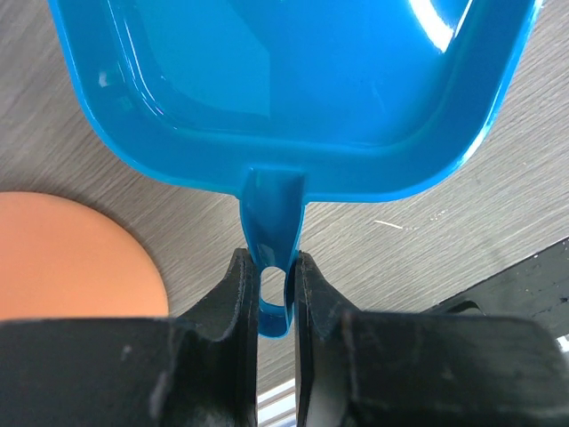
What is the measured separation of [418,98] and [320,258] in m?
0.207

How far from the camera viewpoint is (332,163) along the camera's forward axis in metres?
0.116

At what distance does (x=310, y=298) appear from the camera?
3.58 inches

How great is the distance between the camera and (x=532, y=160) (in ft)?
0.841

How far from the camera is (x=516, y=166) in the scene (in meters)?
0.259

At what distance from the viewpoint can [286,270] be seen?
5.15 inches

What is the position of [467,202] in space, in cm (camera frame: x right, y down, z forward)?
(14.3, -1.0, 27.4)

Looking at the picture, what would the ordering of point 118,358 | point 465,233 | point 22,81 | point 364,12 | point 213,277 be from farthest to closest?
point 213,277 > point 465,233 > point 22,81 > point 364,12 > point 118,358

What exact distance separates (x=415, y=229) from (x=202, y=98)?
0.222 metres

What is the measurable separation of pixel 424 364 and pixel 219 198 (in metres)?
0.258

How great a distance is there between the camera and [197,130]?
12.1 cm

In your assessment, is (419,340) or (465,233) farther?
(465,233)

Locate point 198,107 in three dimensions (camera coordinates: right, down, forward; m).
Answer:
(-0.029, -0.037, 0.118)

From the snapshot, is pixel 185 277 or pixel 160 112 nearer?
pixel 160 112

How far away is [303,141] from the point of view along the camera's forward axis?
0.394ft

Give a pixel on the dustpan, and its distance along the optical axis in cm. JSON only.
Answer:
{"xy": [292, 89], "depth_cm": 11.3}

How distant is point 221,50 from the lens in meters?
0.110

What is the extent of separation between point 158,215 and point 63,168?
8.1 centimetres
